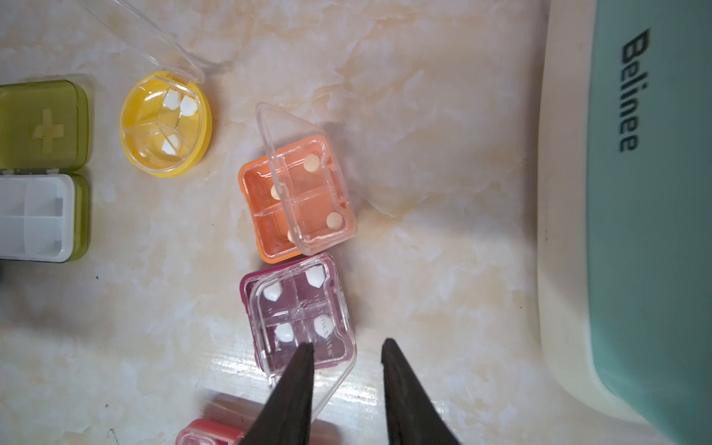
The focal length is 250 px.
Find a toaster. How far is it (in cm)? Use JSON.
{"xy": [635, 230], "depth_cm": 10.3}
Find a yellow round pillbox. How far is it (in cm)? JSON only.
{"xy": [165, 123], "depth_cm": 19.6}
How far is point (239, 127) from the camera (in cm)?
19.6
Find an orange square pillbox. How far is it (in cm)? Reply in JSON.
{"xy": [297, 201], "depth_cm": 17.7}
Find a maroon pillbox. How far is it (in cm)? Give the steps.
Pixel: (297, 312)
Opposite edges: (254, 351), (351, 327)
Apparent size = √((351 − 254)² + (351 − 327)²) = 100 px
True size ≈ 6.8 cm
Distance from the camera = focal length × true size / apparent size = 250 × 6.8 / 100 = 17.0 cm
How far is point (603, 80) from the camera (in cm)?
11.6
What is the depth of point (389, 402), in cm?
8.4
